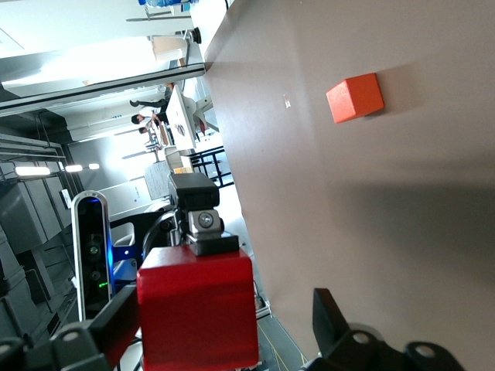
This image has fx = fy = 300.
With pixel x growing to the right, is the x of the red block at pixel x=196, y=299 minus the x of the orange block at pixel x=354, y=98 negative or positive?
negative

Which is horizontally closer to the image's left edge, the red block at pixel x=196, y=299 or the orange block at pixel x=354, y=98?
the red block

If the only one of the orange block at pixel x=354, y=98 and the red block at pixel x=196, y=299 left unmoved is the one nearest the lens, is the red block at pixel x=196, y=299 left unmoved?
yes

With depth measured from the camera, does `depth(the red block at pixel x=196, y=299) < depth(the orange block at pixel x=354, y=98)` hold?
yes

